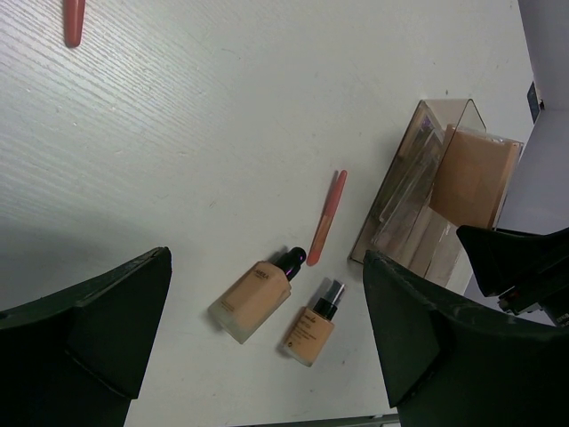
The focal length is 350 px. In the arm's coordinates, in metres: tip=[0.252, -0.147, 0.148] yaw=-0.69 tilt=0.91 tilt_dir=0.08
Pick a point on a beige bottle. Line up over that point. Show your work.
Beige bottle: pixel (307, 338)
Spot straight below the gripper: (141, 199)
Gap right in the picture ~ 0.143 m
Gap up in the picture ~ -0.170 m
Picture right, in the arm's axes = (cos(yaw), sin(yaw)) = (cos(-0.69), sin(-0.69)) = (0.771, -0.637)
Picture up, in the arm's axes = (-sin(yaw), cos(yaw)) = (0.637, 0.771)
Move = gap right * picture right + gap up * picture up = 0.143 * (0.771, -0.637) + (-0.170) * (0.637, 0.771) = (0.002, -0.222) m
Target = tip + move = (0.252, -0.147) + (0.002, -0.222) = (0.254, -0.369) m
Distance to move = sqrt(0.002**2 + (-0.222)**2) = 0.222 m
Lined up already (within 0.02 m)? 0.222 >= 0.02, so no
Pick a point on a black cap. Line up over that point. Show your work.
Black cap: pixel (289, 262)
Spot straight below the gripper: (141, 199)
Gap right in the picture ~ 0.120 m
Gap up in the picture ~ -0.078 m
Picture right, in the arm's axes = (cos(yaw), sin(yaw)) = (cos(-0.69), sin(-0.69)) = (0.771, -0.637)
Picture up, in the arm's axes = (-sin(yaw), cos(yaw)) = (0.637, 0.771)
Move = gap right * picture right + gap up * picture up = 0.120 * (0.771, -0.637) + (-0.078) * (0.637, 0.771) = (0.043, -0.137) m
Target = tip + move = (0.252, -0.147) + (0.043, -0.137) = (0.295, -0.284) m
Distance to move = sqrt(0.043**2 + (-0.137)**2) = 0.144 m
Lined up already (within 0.02 m)? 0.144 >= 0.02, so no
